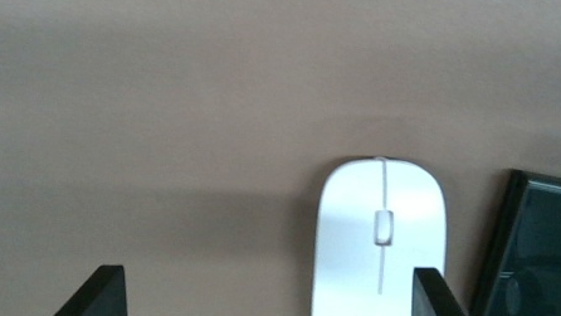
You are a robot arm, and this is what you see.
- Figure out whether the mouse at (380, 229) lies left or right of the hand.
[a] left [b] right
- [b]
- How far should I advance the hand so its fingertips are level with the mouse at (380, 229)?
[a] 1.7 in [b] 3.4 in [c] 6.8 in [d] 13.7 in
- [a]
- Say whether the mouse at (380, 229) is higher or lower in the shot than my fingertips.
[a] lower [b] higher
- [b]
